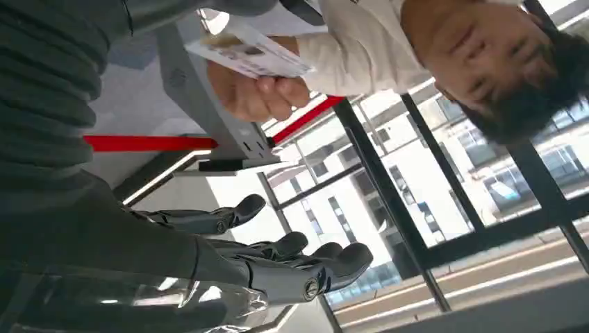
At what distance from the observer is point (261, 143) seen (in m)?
1.236

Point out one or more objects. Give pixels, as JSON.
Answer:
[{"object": "card", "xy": [251, 56]}]
